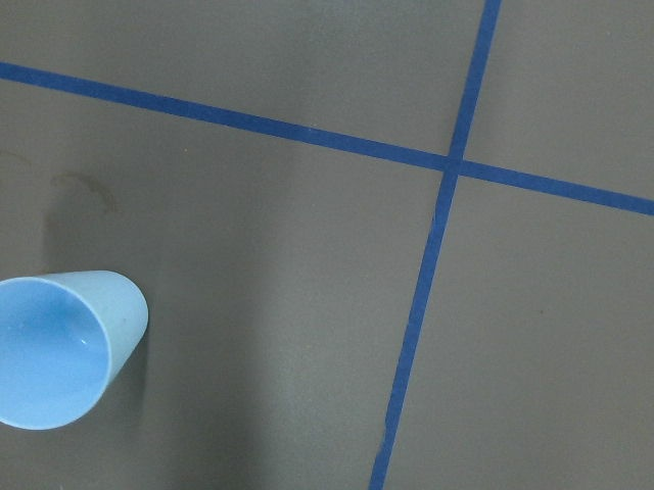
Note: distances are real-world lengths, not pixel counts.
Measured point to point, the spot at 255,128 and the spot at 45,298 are 17cm apart.
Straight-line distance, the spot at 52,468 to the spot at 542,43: 43cm.
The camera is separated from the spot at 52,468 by 32cm.
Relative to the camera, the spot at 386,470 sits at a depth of 33cm.
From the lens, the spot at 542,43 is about 30cm away.
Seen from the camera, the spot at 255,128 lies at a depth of 30cm.
